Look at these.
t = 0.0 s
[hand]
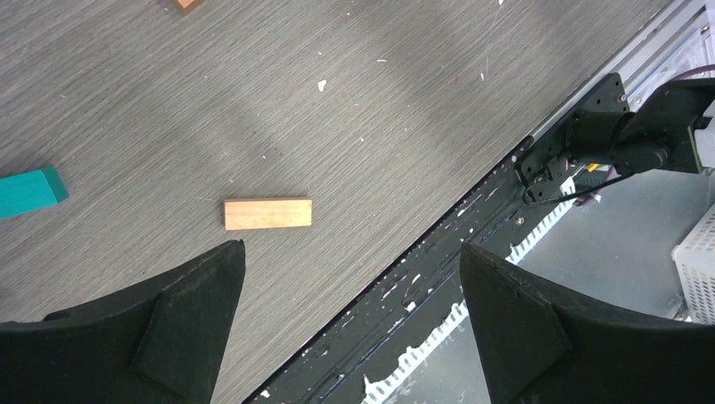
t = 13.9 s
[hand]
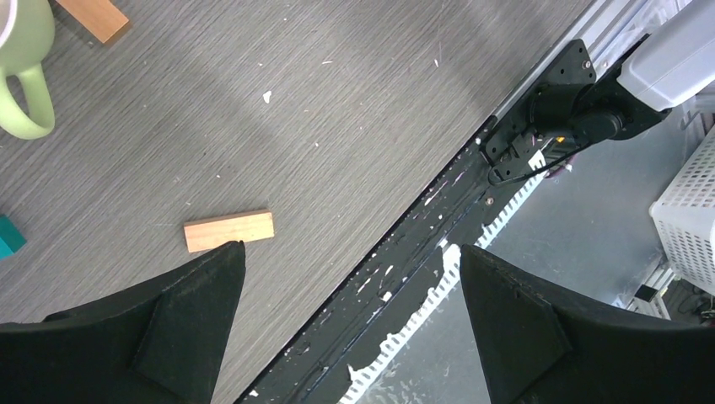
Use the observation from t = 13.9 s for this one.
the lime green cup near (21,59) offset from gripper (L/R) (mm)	left by 180
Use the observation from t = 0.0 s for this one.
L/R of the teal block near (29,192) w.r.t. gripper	left
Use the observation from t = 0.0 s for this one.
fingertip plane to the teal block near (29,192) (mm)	76
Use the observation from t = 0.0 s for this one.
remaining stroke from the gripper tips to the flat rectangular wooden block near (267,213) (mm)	114
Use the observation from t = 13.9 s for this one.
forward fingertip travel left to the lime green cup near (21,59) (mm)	105
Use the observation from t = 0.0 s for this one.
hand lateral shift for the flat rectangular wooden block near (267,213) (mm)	left by 75
